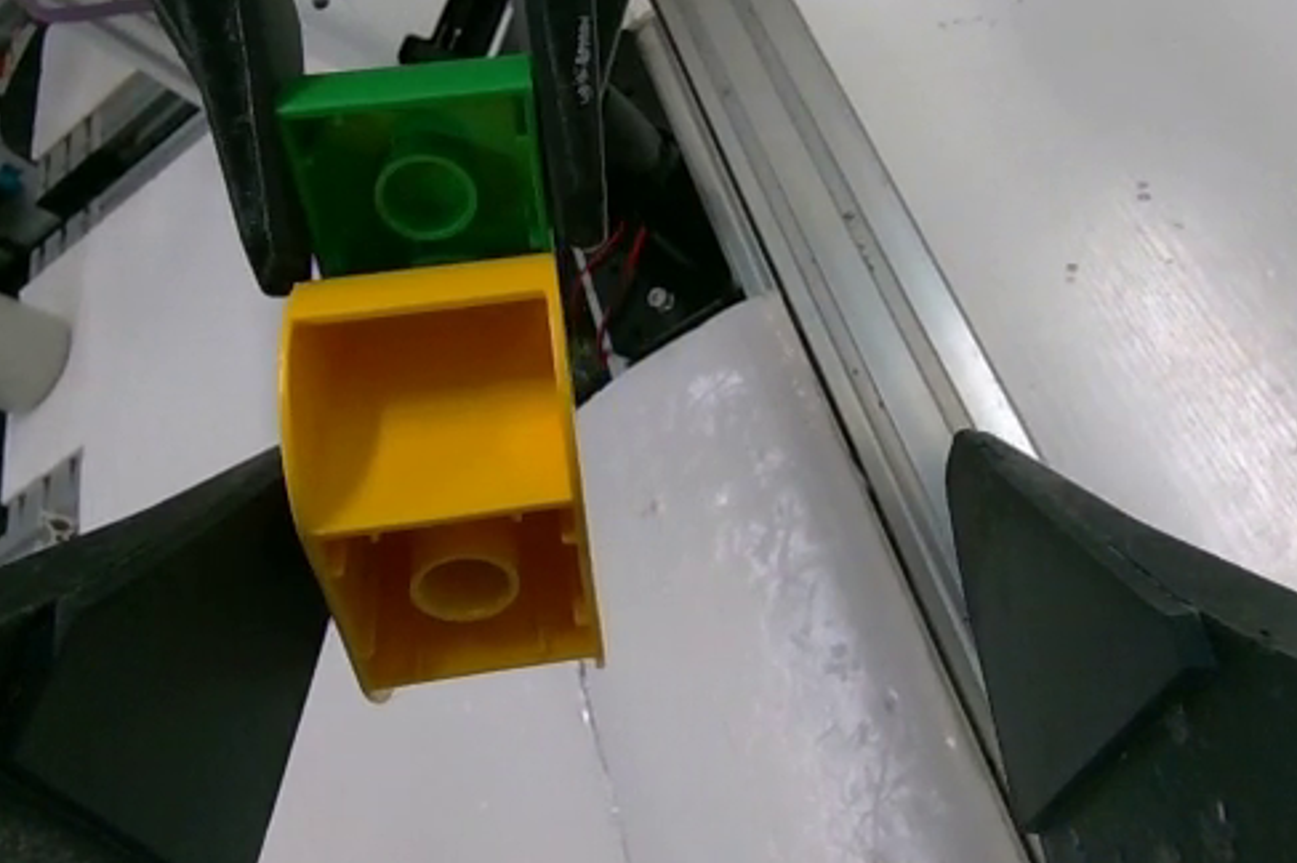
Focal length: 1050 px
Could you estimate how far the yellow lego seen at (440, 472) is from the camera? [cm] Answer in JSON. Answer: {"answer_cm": 11.8}
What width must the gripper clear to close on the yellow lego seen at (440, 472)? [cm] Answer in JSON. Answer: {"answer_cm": 3.1}
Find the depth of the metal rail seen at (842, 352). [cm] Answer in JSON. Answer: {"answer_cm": 45.7}
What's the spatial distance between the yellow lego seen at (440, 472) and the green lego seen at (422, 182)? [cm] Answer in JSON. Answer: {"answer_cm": 3.9}
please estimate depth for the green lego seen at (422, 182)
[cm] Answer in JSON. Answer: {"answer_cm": 13.4}
